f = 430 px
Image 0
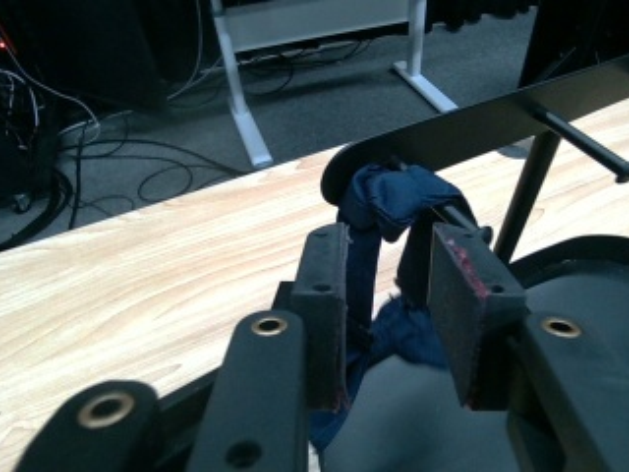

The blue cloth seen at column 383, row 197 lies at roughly 0.3 feet from the camera.
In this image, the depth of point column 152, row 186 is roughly 4.6 feet.
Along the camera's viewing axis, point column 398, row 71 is 5.8 feet out.
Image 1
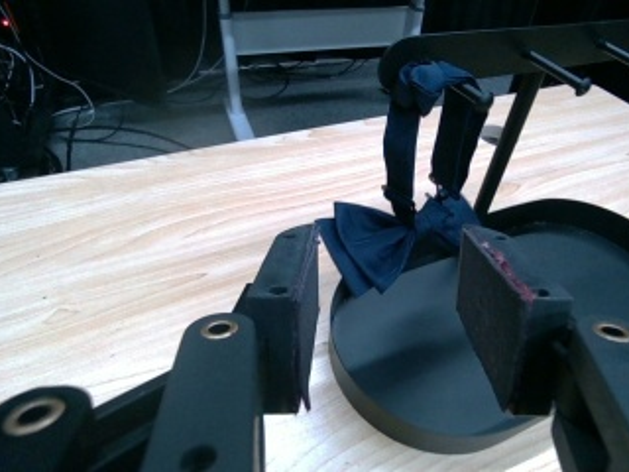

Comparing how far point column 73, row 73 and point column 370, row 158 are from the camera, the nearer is point column 370, row 158.
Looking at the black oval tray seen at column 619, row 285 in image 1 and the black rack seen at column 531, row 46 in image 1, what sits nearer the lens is the black rack.
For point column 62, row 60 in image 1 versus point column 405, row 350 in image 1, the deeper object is point column 62, row 60 in image 1.
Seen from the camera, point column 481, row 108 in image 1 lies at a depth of 0.6 feet.
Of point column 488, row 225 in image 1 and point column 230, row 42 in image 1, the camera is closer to point column 488, row 225 in image 1.
